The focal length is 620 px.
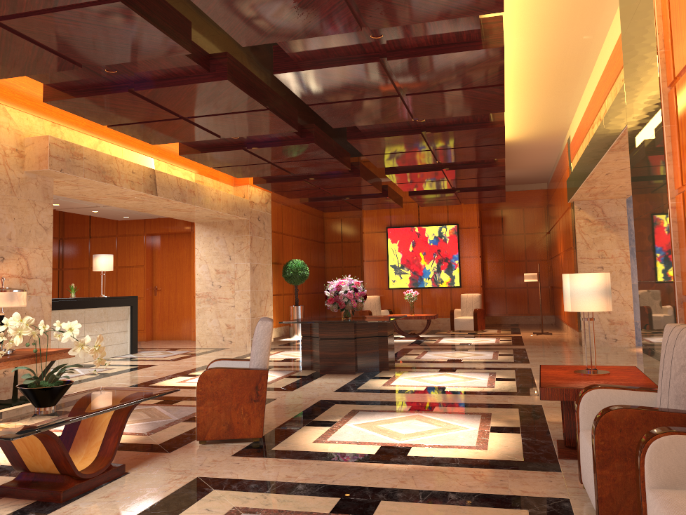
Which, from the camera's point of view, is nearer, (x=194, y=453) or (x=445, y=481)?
(x=445, y=481)

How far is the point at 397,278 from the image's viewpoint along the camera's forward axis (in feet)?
56.7

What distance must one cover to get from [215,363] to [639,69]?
4564 millimetres

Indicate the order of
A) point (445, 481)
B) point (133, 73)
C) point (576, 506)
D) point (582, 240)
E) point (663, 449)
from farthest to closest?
point (582, 240)
point (133, 73)
point (445, 481)
point (576, 506)
point (663, 449)

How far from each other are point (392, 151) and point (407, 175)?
2.09 meters

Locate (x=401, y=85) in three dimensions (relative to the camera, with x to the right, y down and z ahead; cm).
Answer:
(61, -178, 637)

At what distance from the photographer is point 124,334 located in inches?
481

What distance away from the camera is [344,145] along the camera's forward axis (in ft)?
42.3

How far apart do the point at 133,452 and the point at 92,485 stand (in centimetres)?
85

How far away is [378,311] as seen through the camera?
667 inches

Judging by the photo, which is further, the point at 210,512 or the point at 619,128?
the point at 619,128

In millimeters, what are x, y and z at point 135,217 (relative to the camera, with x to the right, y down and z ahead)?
(-4789, -917, 14301)

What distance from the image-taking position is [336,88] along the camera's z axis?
6.41m

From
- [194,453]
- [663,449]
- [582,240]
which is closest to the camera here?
[663,449]

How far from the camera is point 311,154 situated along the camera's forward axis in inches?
376

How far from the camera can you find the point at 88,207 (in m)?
12.5

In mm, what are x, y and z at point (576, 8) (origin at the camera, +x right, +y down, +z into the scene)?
(2547, -2716, 6703)

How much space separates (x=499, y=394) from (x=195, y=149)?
18.4 feet

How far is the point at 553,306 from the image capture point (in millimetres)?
17750

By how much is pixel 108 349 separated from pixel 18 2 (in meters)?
8.46

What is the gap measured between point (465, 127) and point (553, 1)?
214 cm

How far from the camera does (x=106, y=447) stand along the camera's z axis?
4.16m

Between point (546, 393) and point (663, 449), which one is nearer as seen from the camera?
point (663, 449)
